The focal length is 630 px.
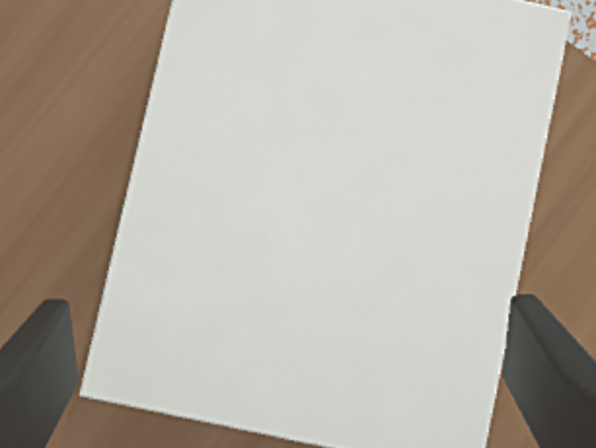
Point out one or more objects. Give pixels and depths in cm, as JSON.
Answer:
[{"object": "box", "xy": [328, 203], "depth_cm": 16.3}]

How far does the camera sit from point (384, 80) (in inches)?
6.36

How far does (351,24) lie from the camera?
0.526ft

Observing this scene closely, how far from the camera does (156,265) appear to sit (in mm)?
162

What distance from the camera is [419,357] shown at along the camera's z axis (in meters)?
0.17

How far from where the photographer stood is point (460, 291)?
0.543 feet

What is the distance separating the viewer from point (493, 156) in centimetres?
16.4

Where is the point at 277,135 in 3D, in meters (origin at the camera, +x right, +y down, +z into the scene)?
(-0.005, -0.023, 0.161)

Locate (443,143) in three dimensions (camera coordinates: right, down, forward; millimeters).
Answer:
(38, -21, 163)

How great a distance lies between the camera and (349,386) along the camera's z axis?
0.17 m

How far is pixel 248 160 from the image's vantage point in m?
0.16
